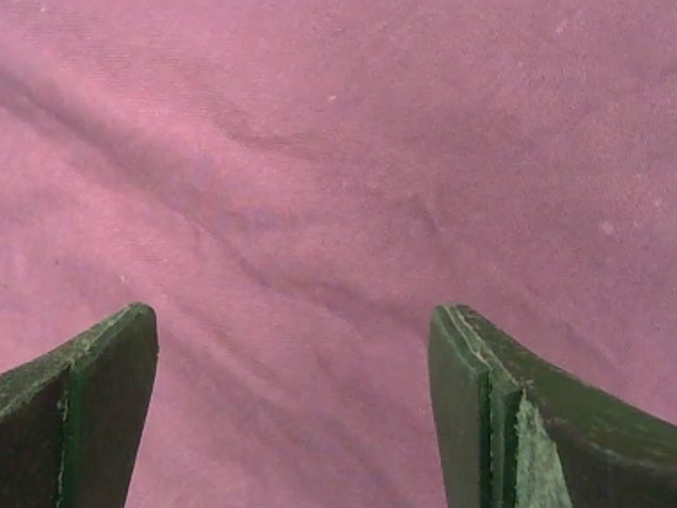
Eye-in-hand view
point (619, 267) distance to camera: 21.5 cm
camera depth of point (237, 224): 24.5 cm
measured distance point (237, 224) to point (413, 176): 6.4 cm
point (102, 267) distance to camera: 26.1 cm
nearest to cam (point (57, 325)|point (413, 176)): Point (413, 176)
camera-to-point (313, 254) distance: 23.9 cm
